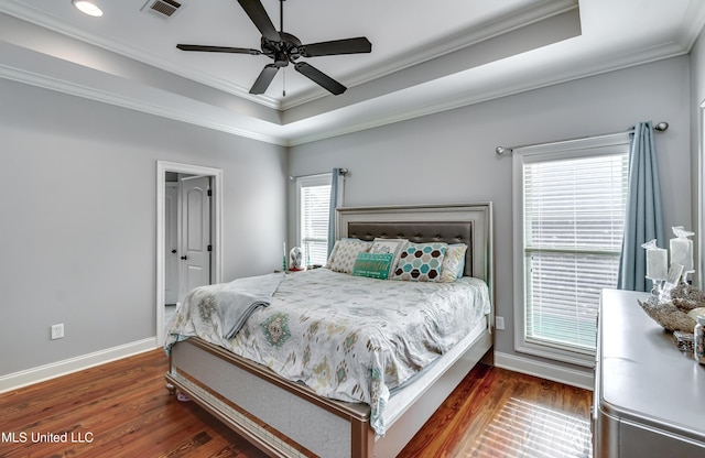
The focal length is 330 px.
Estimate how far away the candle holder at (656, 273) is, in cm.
168.5
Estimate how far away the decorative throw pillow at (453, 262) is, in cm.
300.4
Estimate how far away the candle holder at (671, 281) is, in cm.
151.3
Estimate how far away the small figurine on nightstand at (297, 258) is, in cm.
458.6
